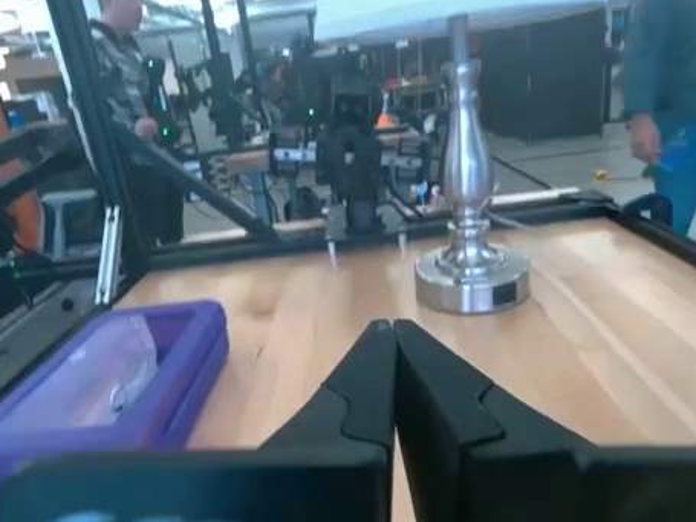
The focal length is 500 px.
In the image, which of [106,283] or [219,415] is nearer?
[219,415]

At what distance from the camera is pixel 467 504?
2.50 inches

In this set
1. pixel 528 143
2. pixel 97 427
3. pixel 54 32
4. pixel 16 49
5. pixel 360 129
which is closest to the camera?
pixel 97 427

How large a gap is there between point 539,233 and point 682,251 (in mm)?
182

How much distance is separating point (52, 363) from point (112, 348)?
0.214ft

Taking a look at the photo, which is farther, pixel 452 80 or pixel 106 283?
pixel 106 283

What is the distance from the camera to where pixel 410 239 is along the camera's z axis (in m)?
0.74

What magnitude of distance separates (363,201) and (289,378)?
366mm

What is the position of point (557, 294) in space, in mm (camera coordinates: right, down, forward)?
(222, 36, 522)

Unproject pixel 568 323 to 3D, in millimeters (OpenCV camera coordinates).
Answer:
(207, 59, 463)

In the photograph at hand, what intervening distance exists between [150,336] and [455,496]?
0.46 m

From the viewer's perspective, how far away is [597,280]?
53.6 cm

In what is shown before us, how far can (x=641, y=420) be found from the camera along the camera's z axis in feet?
1.09

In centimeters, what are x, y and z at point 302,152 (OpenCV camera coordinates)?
(-5.3, -12.7, 58.2)

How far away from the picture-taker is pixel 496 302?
502mm

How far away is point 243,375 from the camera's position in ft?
1.50

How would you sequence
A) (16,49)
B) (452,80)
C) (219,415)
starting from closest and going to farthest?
1. (219,415)
2. (452,80)
3. (16,49)

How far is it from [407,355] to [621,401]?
13.23 inches

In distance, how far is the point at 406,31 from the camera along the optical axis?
0.44 meters

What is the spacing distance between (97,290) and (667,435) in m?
0.66

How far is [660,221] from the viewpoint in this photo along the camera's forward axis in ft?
2.17

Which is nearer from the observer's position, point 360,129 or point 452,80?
point 452,80

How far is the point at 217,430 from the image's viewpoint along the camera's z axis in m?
0.38
